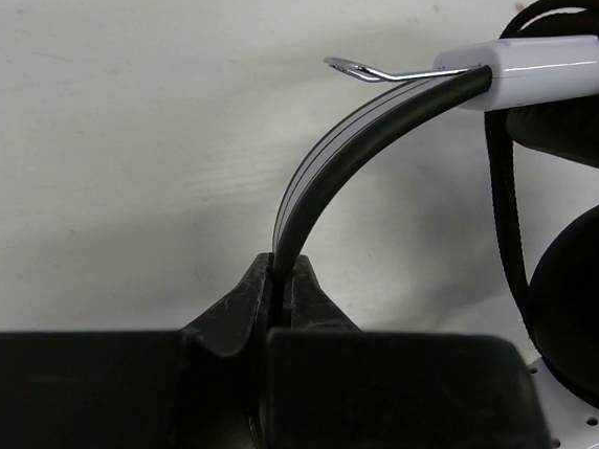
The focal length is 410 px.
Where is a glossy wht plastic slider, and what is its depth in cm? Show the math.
Pixel: (551, 68)
Opposite edges: (527, 38), (536, 103)
Size in the image = sqrt((536 - 527)^2 + (103 - 38)^2) = 66 px
Real size ≈ 1.7 cm
Distance from the camera = focal length * real size / size in the image = 410 * 1.7 / 66 = 10.6 cm
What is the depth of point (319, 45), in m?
0.230
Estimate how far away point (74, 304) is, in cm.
21.4
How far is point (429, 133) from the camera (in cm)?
24.0
